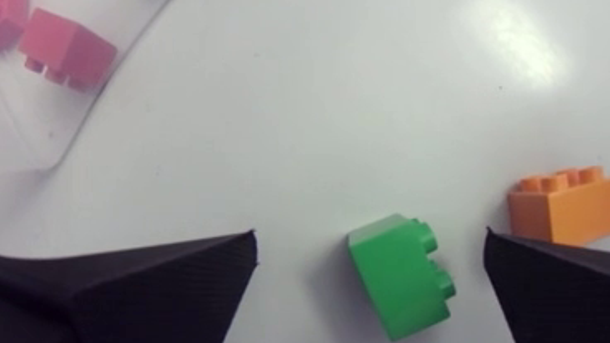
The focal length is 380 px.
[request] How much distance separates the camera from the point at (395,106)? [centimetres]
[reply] about 13.2 centimetres
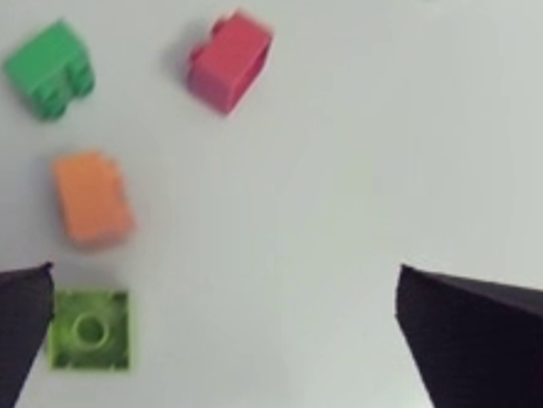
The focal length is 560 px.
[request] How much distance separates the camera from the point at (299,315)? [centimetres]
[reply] about 23.1 centimetres
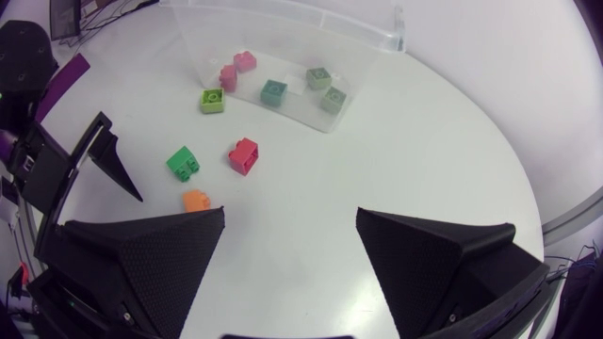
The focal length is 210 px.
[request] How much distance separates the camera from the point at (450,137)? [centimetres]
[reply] about 33.5 centimetres
